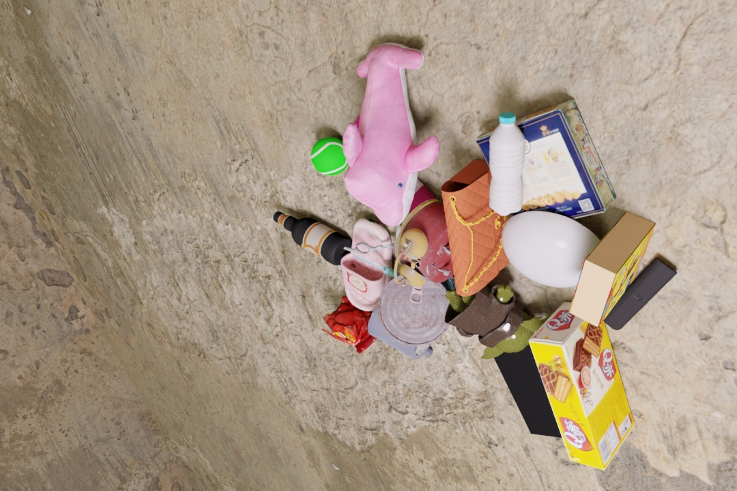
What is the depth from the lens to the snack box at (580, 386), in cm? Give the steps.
Opposite edges: (557, 308), (609, 462)
True size parallel to the image plane ≈ 24.3 cm
Apparent size = √((609 - 557)² + (462 - 308)²) = 163 px
Focal length ≈ 630 px
Depth = focal length · true size / apparent size = 630 · 24.3 / 163 = 93.9 cm
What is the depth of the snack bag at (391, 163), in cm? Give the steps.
Opposite edges: (391, 101), (391, 225)
True size parallel to the image plane ≈ 20.3 cm
Apparent size = 225 - 101 = 124 px
Depth = focal length · true size / apparent size = 630 · 20.3 / 124 = 103.1 cm
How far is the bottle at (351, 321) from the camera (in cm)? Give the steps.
Opposite edges: (325, 315), (371, 344)
True size parallel to the image plane ≈ 11.1 cm
Apparent size = √((371 - 325)² + (344 - 315)²) = 54 px
Depth = focal length · true size / apparent size = 630 · 11.1 / 54 = 129.5 cm
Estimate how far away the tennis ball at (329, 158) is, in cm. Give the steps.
Opposite edges: (329, 136), (329, 176)
True size parallel to the image plane ≈ 6.7 cm
Apparent size = 176 - 136 = 40 px
Depth = focal length · true size / apparent size = 630 · 6.7 / 40 = 105.5 cm
